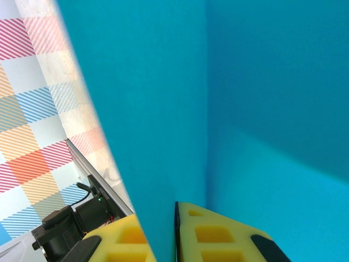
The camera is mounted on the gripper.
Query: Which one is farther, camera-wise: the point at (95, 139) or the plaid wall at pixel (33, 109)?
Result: plaid wall at pixel (33, 109)
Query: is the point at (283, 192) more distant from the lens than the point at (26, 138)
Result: no
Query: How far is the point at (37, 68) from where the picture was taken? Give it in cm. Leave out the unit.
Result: 57.5
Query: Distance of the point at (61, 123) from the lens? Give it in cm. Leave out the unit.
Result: 65.9
